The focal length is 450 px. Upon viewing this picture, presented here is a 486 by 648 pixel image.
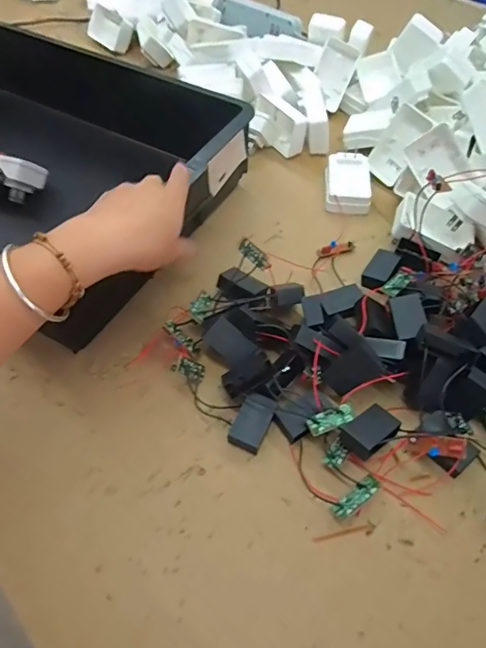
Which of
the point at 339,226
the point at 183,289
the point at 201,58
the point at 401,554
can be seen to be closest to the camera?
the point at 401,554

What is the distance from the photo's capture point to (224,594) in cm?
33.1

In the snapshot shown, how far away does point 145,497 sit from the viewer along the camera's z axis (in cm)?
36.8

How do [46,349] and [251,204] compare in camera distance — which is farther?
[251,204]

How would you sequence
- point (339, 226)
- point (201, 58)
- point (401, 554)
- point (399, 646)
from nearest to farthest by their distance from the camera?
1. point (399, 646)
2. point (401, 554)
3. point (339, 226)
4. point (201, 58)

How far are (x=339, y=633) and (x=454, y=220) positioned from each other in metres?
0.422

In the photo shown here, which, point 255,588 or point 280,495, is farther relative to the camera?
point 280,495

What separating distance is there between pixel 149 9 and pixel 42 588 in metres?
0.900

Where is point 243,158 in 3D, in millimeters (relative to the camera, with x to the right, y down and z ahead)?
(2, -207, 559)

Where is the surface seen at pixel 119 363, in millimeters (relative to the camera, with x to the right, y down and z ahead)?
(-120, 39, 440)

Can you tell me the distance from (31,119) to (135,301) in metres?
0.455

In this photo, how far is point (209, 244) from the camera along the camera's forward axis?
531mm

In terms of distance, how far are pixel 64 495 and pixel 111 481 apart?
0.037 metres

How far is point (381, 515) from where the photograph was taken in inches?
14.11

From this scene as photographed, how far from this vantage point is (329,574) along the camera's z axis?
33.5 cm

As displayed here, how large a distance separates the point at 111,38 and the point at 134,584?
2.792ft

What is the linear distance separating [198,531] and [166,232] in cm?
23.9

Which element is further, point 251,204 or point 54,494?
point 251,204

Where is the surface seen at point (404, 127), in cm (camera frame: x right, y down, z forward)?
(21.9, -26.4, 59.4)

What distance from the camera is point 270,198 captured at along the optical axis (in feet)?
1.890

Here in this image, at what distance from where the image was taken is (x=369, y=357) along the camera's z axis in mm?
405

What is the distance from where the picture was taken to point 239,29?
737 millimetres

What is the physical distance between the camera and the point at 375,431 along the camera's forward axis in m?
0.367
